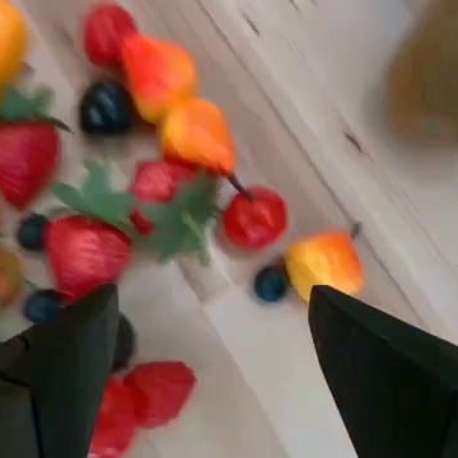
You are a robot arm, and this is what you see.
**Question:** The red strawberry at (159, 382) or the small dark blue ball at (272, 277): which is wider in real life?
**Answer:** The red strawberry.

**Question:** Relative to the small dark blue ball, is the red strawberry at (159, 382) on the left or the right in the image?
**Answer:** Left.

**Question:** Direction in the image for moving the small dark blue ball to the red strawberry at (159, 382)? Answer up or down.
**Answer:** Down.

